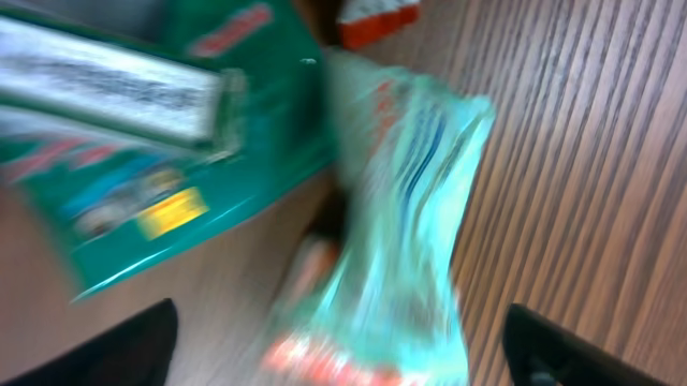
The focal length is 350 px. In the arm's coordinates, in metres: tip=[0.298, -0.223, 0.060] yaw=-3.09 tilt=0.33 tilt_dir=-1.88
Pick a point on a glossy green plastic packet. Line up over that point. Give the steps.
Glossy green plastic packet: pixel (368, 331)
Where the gripper would land: (323, 249)
Gap right in the image ≈ 0.016 m
Gap up in the image ≈ -0.025 m
Image right, in the arm's axes = (cos(yaw), sin(yaw)) = (cos(-3.09), sin(-3.09)) = (-0.999, -0.052)
Image up, in the arm's axes = (-sin(yaw), cos(yaw)) = (0.052, -0.999)
Move = gap right × image right + gap up × image up = 0.016 × (-0.999, -0.052) + (-0.025) × (0.052, -0.999) = (-0.017, 0.024) m
Target = tip + move = (0.298, -0.223) + (-0.017, 0.024) = (0.281, -0.199) m
Distance to move = √((-0.017)² + 0.024²) = 0.029 m
Lined up already (within 0.02 m)? 0.029 ≥ 0.02, so no
